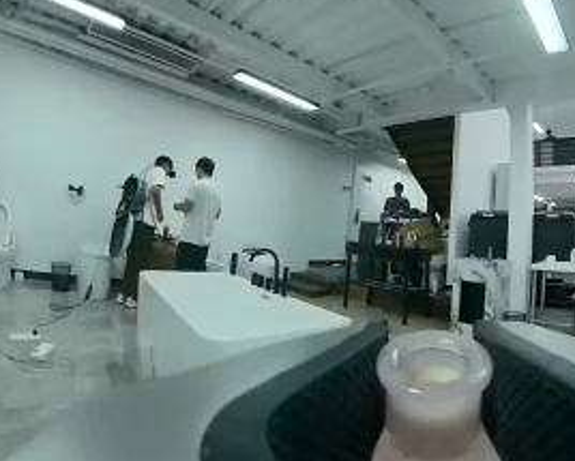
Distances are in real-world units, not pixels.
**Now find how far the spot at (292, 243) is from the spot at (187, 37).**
4.30 meters

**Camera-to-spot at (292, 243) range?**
7.08 meters

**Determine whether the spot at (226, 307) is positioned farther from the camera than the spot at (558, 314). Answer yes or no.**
no

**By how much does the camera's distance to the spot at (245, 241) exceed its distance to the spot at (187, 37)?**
2.24 meters

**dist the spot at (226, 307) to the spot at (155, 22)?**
3.77 meters

